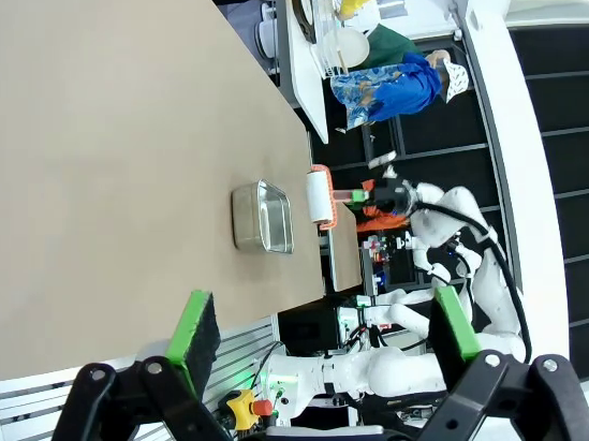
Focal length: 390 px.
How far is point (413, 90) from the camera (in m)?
2.183
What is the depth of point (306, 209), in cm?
119.3
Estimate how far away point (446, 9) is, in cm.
503.9
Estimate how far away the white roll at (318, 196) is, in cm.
81.8
